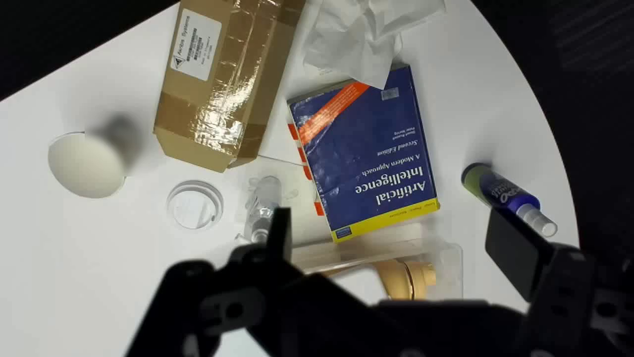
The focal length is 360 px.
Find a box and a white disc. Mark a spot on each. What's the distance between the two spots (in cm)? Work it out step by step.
Box: at (228, 74), depth ≈ 48.0 cm
White disc: at (194, 204), depth ≈ 58.6 cm
Difference across the image ≈ 19.7 cm
Depth difference = 58.6 − 48.0 = 10.6 cm
Straight-line distance = √(difference across the image² + depth difference²) = √(19.7² + 10.6²) = 22.4 cm
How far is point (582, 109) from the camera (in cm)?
148.2
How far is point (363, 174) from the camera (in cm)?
56.6
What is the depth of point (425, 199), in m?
0.591
